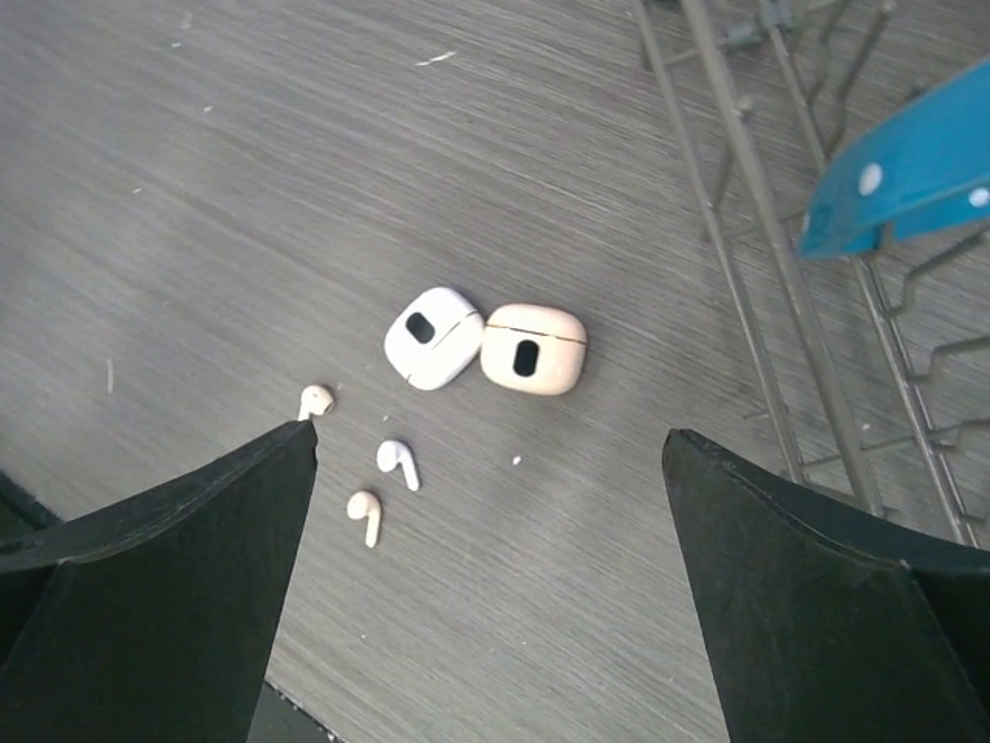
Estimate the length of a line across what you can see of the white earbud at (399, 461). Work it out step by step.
True size ~ 2.5 cm
Edge pixels: (380, 448), (417, 473)
Size in the image = sqrt((417 - 380)**2 + (473 - 448)**2) = 45 px
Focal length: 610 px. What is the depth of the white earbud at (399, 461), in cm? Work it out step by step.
Distance = focal length * true size / size in the image = 610 * 2.5 / 45 = 33.9 cm
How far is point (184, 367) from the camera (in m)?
0.384
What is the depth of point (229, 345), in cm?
37.7
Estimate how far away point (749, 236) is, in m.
0.307
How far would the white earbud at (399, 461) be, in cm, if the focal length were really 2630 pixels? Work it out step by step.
Distance = focal length * true size / size in the image = 2630 * 2.5 / 45 = 146.1 cm
